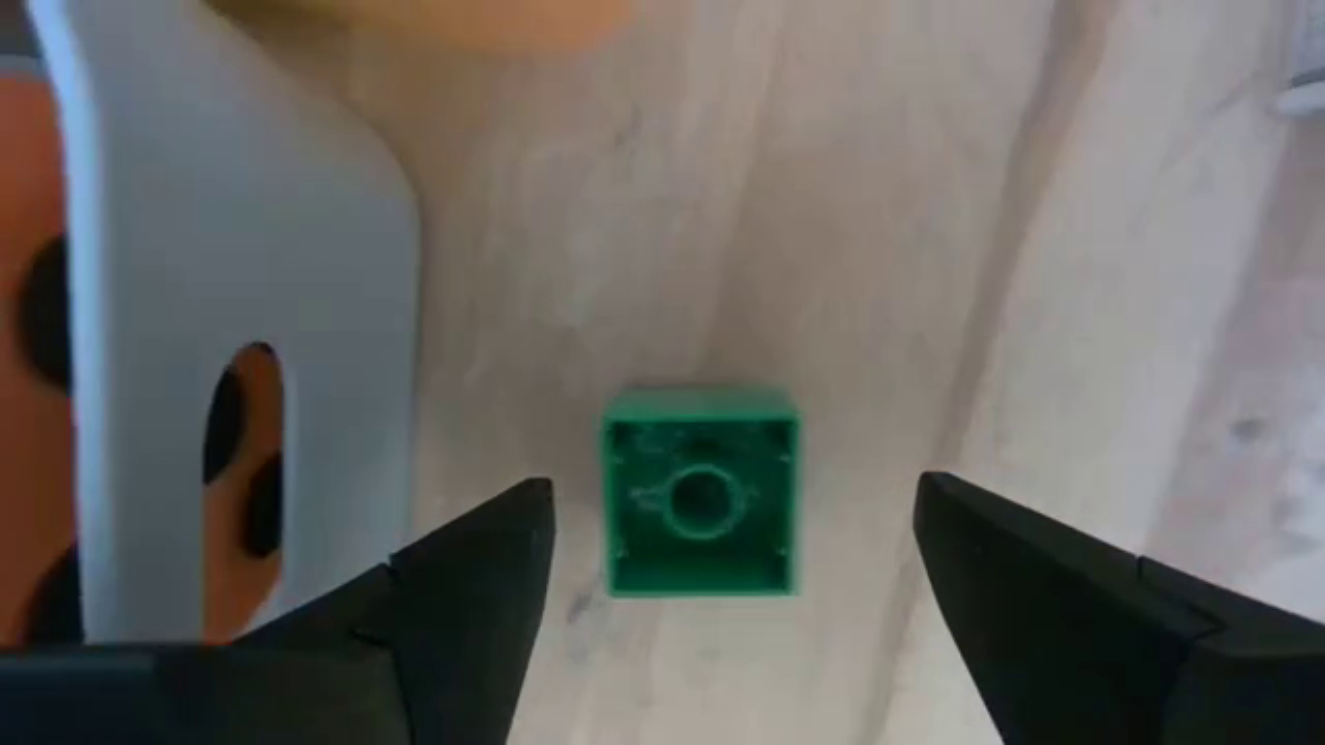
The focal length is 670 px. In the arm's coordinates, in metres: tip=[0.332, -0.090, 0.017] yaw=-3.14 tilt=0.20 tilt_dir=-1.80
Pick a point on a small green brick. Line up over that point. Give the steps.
Small green brick: at (700, 497)
Spot straight below the gripper: (728, 493)
Offset right in the image ≈ -0.005 m
Offset up in the image ≈ -0.001 m
Image right, in the arm's axes = (cos(yaw), sin(yaw)) = (cos(-3.14), sin(-3.14)) = (-1.000, -0.002)
Image up, in the arm's axes = (-sin(yaw), cos(yaw)) = (0.002, -1.000)
Move = offset right * image right + offset up * image up = -0.005 * (-1.000, -0.002) + (-0.001) * (0.002, -1.000) = (0.005, 0.001) m
New position = tip + move = (0.332, -0.090) + (0.005, 0.001) = (0.337, -0.089) m
Distance to move = sqrt(0.005^2 + 0.001^2) = 0.005 m
Lined up already (within 0.02 m)? 0.005 < 0.02, so yes
